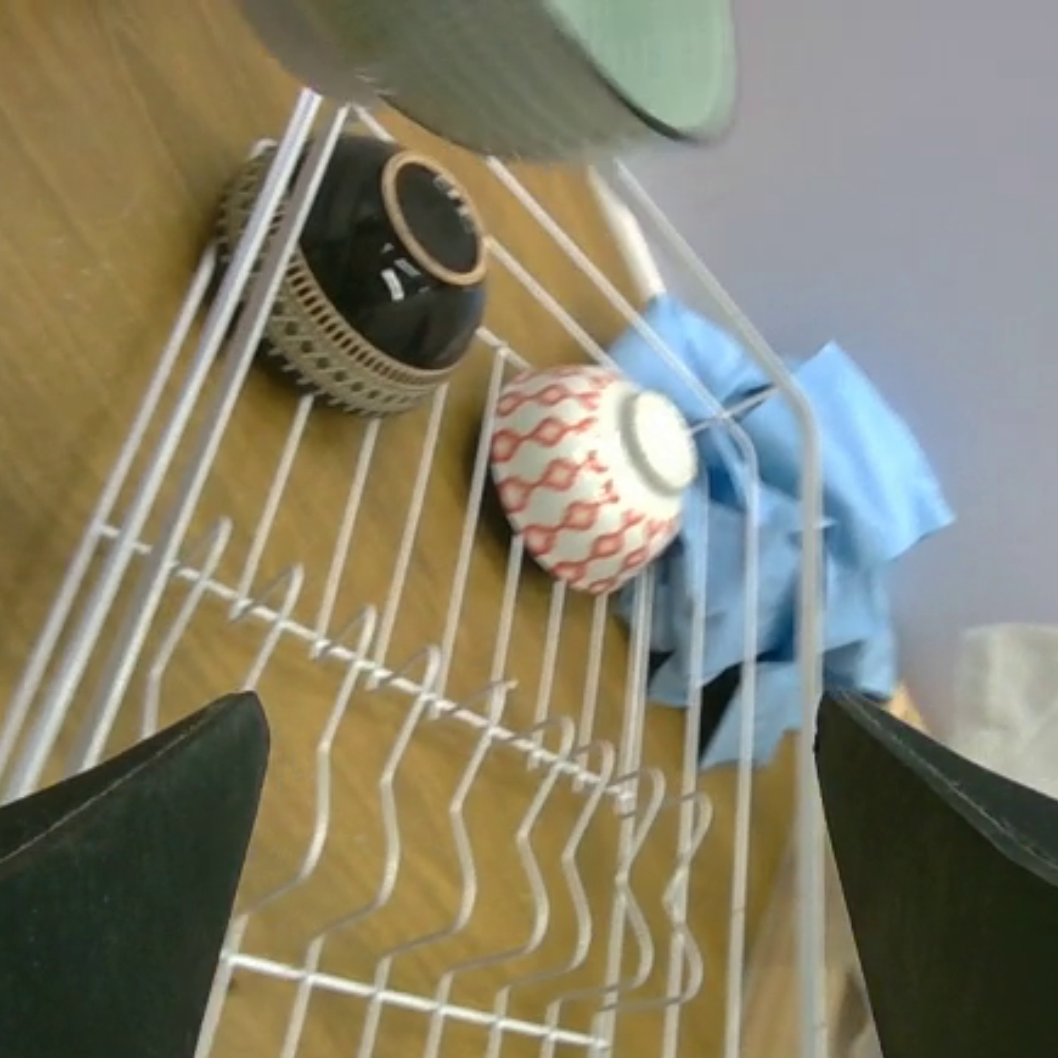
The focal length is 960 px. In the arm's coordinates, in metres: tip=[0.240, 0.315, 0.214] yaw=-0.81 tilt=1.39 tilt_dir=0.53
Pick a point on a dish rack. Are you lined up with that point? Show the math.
Dish rack: at (480, 966)
Spot straight below the gripper: (4, 844)
Error right in the picture ≈ 0.189 m
Error up in the picture ≈ -0.028 m
Picture right, in the arm's axes = (cos(yaw), sin(yaw)) = (cos(-0.81), sin(-0.81)) = (0.689, -0.724)
Picture up, in the arm's axes = (-sin(yaw), cos(yaw)) = (0.724, 0.689)
Move = error right × picture right + error up × picture up = 0.189 × (0.689, -0.724) + (-0.028) × (0.724, 0.689) = (0.110, -0.156) m
New position = tip + move = (0.240, 0.315) + (0.110, -0.156) = (0.350, 0.159) m
Distance to move = √(0.110² + (-0.156)²) = 0.191 m
Lined up (within 0.02 m)? 0.191 ≥ 0.02, so no
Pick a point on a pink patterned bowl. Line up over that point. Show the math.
Pink patterned bowl: at (594, 460)
Spot straight below the gripper: (4, 844)
Error right in the picture ≈ 0.184 m
Error up in the picture ≈ 0.181 m
Picture right, in the arm's axes = (cos(yaw), sin(yaw)) = (cos(-0.81), sin(-0.81)) = (0.689, -0.724)
Picture up, in the arm's axes = (-sin(yaw), cos(yaw)) = (0.724, 0.689)
Move = error right × picture right + error up × picture up = 0.184 × (0.689, -0.724) + 0.181 × (0.724, 0.689) = (0.258, -0.009) m
New position = tip + move = (0.240, 0.315) + (0.258, -0.009) = (0.498, 0.306) m
Distance to move = √(0.258² + (-0.009)²) = 0.258 m
Already lined up (within 0.02 m)? 0.258 ≥ 0.02, so no
